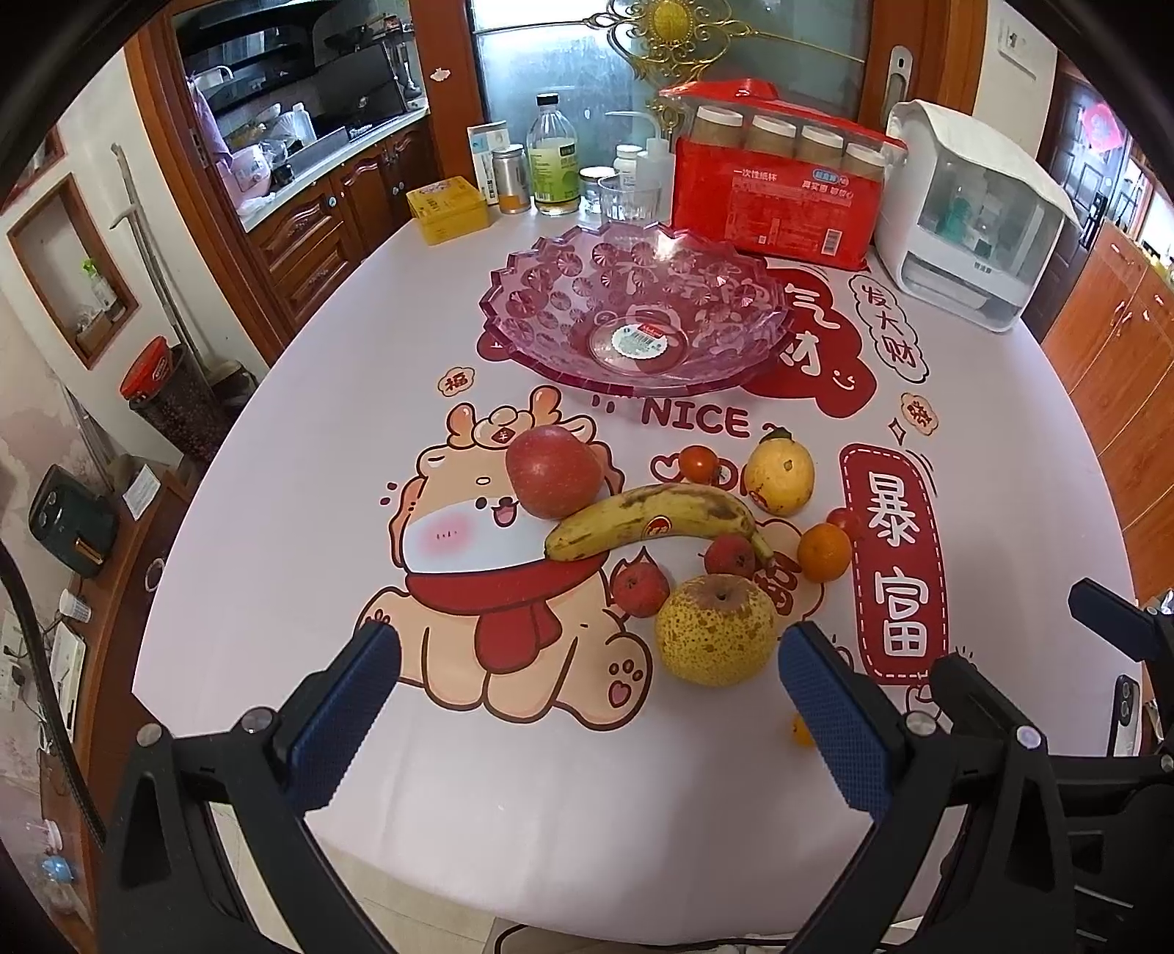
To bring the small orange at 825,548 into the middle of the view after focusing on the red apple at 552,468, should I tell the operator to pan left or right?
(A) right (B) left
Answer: (A)
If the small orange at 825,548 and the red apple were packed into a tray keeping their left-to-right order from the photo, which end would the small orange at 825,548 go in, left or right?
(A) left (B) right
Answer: (B)
